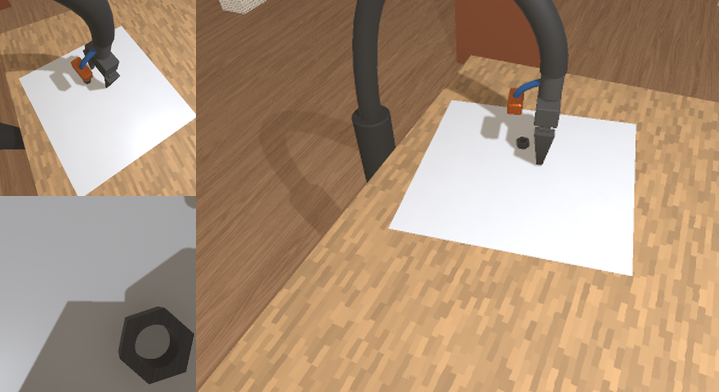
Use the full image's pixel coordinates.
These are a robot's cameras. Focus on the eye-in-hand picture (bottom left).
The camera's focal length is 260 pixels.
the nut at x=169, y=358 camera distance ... 102 mm
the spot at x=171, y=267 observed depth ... 111 mm
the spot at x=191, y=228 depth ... 111 mm
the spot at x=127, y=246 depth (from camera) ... 112 mm
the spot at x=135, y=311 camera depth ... 111 mm
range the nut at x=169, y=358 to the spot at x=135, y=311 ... 24 mm
